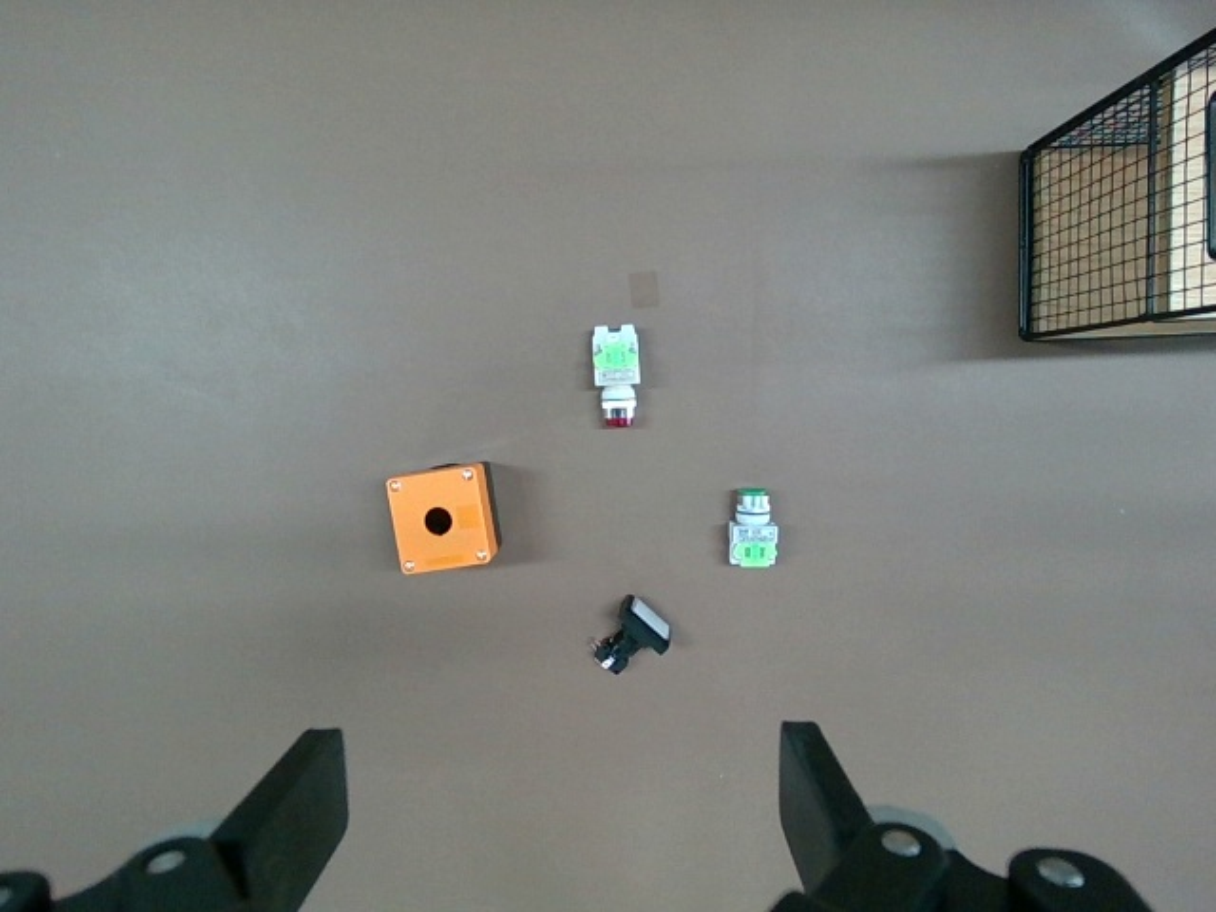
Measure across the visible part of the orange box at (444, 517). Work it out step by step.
True span ≈ 8.1 cm
Endpoints: (436, 467), (452, 568)
Span in pixels = sqrt((452 - 436)^2 + (568 - 467)^2) = 102 px
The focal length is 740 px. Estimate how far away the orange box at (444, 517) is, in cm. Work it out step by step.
Distance = focal length * true span / span in pixels = 740 * 8.1 / 102 = 58.8 cm
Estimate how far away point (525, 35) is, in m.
0.599
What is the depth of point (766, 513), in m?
0.619
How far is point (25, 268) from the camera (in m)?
0.618
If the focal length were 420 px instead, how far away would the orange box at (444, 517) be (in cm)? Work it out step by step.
Distance = focal length * true span / span in pixels = 420 * 8.1 / 102 = 33.4 cm
